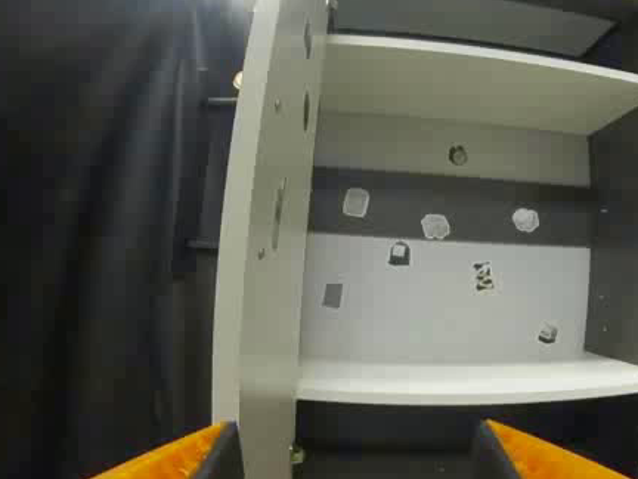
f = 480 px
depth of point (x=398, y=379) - 52.0 centimetres
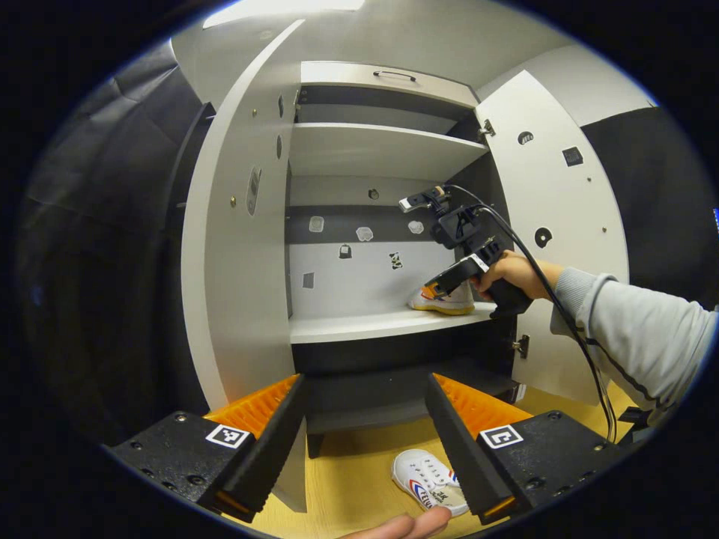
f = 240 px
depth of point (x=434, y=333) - 62.1 centimetres
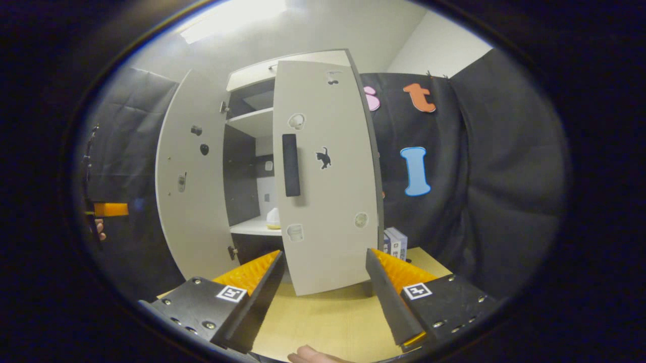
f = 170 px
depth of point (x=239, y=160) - 61.0 centimetres
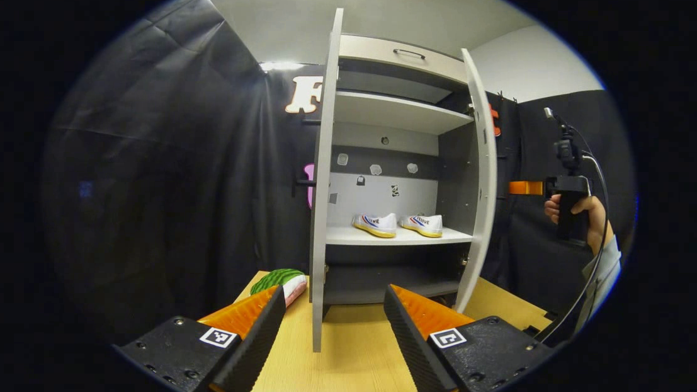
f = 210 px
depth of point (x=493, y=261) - 112.0 centimetres
